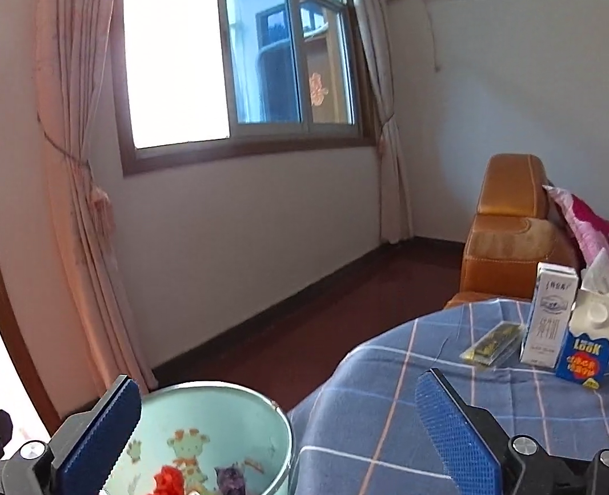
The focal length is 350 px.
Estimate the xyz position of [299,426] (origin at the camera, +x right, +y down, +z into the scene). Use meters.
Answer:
(-0.003, 0.196, 0.353)

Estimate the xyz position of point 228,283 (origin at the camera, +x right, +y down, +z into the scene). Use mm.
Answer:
(-333, 156, 1527)

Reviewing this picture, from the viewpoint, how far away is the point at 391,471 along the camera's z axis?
0.26 meters

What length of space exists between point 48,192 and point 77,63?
0.41m

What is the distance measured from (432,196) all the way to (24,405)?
2.89 m

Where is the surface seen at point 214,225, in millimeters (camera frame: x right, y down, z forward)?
(-371, -94, 1431)

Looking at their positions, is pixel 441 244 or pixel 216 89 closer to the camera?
pixel 216 89

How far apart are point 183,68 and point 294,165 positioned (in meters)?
0.75

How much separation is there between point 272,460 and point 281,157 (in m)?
1.50

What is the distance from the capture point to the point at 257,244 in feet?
5.39

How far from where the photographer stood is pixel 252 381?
4.424 ft

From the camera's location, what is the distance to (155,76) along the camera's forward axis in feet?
3.89

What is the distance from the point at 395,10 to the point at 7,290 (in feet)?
10.00

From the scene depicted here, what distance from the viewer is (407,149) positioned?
2609 mm

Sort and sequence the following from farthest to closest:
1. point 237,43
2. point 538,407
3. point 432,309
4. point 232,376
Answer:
point 432,309
point 237,43
point 232,376
point 538,407

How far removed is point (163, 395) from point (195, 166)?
3.569 ft

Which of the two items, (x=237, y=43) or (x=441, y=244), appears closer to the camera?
(x=237, y=43)

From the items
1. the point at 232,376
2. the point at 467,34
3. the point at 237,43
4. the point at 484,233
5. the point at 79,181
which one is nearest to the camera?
the point at 79,181

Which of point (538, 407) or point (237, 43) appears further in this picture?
point (237, 43)

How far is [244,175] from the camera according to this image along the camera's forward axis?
153.4 centimetres

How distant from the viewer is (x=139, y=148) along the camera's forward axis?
113.4 centimetres

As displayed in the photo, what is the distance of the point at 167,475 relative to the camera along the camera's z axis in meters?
0.35

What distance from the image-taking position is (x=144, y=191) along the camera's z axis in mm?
1152
